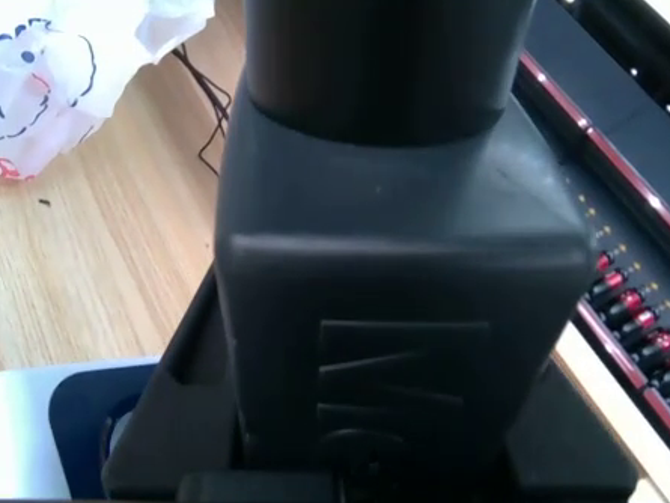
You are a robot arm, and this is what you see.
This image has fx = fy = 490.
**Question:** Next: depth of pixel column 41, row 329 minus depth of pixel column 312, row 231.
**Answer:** About 0.145 m.

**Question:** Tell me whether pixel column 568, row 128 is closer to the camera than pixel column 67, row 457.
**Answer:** No.

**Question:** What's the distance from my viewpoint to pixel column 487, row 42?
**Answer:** About 0.048 m.

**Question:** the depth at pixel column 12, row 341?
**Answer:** About 0.176 m.

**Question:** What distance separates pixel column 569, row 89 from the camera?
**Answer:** About 1.924 m.

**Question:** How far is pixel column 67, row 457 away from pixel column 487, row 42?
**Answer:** About 0.111 m.

